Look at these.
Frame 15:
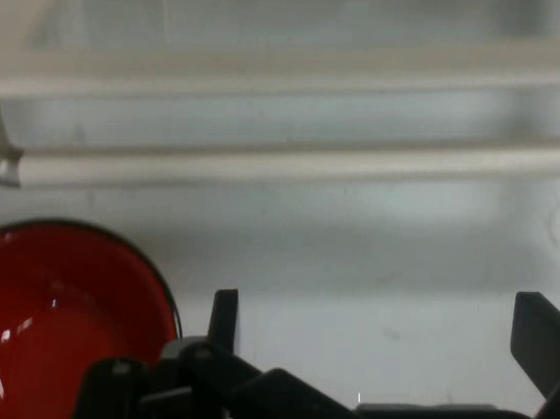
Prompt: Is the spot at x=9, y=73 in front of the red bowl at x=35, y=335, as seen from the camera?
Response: yes

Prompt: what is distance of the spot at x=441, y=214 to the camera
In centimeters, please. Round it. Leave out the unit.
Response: 41

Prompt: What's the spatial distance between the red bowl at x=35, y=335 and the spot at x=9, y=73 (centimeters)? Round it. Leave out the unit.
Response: 17

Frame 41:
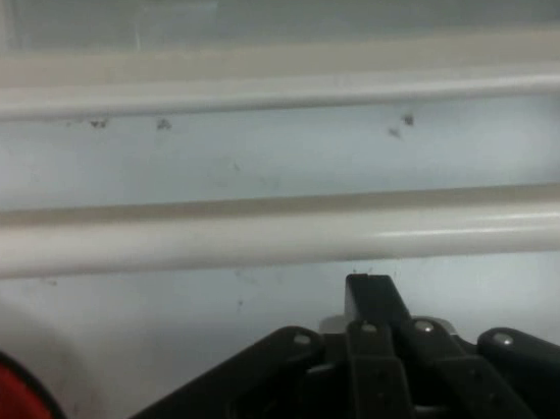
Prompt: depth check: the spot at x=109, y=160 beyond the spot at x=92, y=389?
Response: yes

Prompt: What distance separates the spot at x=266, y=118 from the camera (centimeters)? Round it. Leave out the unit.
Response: 33

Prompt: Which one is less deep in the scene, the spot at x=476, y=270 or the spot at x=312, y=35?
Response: spot at x=476, y=270

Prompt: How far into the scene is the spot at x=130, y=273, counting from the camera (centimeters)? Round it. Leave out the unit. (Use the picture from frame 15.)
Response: 35

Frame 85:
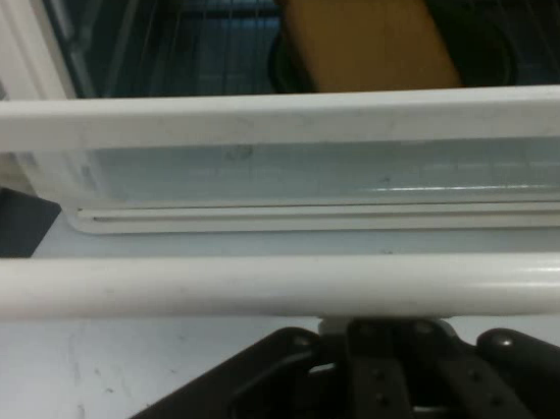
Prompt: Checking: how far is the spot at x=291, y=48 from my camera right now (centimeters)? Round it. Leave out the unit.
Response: 39

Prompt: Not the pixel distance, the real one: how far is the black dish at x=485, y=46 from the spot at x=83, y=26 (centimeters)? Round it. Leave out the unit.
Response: 27

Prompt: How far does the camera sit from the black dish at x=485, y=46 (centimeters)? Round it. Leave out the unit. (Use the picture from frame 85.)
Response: 44

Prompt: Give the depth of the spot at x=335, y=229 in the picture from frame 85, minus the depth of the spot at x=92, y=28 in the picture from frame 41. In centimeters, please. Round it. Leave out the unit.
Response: 7

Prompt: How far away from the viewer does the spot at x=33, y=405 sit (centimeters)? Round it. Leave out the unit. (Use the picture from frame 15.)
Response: 36

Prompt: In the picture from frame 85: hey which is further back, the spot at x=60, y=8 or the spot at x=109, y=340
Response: spot at x=109, y=340

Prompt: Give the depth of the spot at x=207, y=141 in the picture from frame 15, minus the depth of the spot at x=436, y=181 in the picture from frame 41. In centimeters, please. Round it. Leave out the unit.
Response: 11

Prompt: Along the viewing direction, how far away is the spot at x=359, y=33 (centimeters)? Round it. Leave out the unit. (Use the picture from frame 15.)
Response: 45

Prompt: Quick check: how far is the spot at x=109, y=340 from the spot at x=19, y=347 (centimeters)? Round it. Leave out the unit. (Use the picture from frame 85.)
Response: 6

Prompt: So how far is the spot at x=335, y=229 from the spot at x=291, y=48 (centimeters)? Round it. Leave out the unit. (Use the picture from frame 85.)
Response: 13

